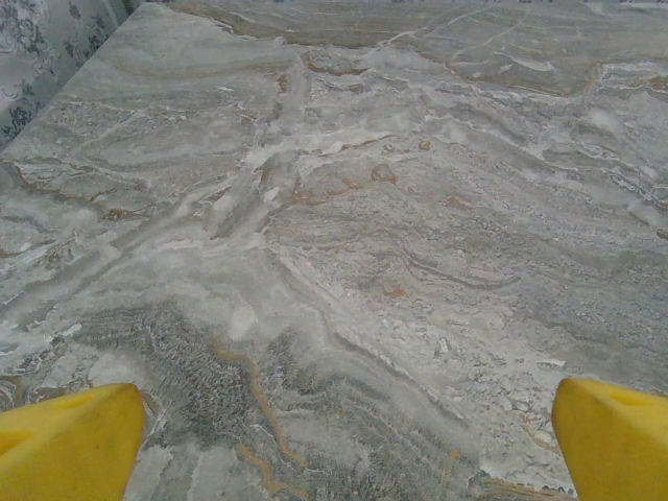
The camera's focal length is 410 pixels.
Please report the distance between the lens and the surface at column 627, row 167. Measure in cm. -> 21.8 centimetres
From where this photo was taken, how far away is the surface at column 346, row 25 (cm)? -> 33.5 centimetres
What distance separates the surface at column 58, row 286 from the camera (cm)? -> 18.9 centimetres
I want to know how far the surface at column 355, row 185 is from the camera. Measure in cm. -> 22.0 centimetres
More than 15 centimetres between the camera and the surface at column 149, row 97? (Y/N) -> Y
How far does the camera sit from the surface at column 101, row 263 (cm)? -> 19.7 centimetres
